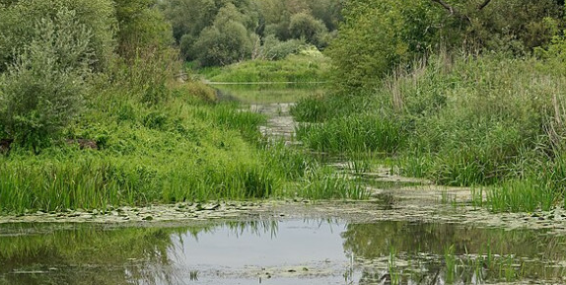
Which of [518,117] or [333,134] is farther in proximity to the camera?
[333,134]

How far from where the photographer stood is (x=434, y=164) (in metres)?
16.1

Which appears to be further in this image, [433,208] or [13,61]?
[13,61]

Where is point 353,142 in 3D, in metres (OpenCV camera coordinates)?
(1.40, 0.00, 20.75)

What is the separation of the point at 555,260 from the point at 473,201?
3.36 metres

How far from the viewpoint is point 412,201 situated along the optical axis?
13.6 metres

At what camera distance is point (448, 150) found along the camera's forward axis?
17058 millimetres

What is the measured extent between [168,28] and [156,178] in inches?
1391

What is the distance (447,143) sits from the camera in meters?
17.3

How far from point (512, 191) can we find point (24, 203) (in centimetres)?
605

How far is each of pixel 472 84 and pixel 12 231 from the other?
12192 mm

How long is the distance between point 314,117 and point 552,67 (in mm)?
8868

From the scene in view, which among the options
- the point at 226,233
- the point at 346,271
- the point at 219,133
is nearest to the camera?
the point at 346,271

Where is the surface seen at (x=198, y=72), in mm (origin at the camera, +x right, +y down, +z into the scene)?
(-5949, -4941, 73171)

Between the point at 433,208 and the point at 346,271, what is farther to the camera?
the point at 433,208

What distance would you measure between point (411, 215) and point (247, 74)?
56.7 m

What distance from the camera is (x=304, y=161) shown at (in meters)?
16.8

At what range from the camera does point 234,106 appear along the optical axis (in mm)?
27482

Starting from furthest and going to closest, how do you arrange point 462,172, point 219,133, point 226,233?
1. point 219,133
2. point 462,172
3. point 226,233

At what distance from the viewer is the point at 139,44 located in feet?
126

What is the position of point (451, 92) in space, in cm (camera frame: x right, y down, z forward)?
(346, -104, 2147)

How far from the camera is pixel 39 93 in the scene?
51.9ft

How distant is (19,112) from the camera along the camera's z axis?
15922 mm
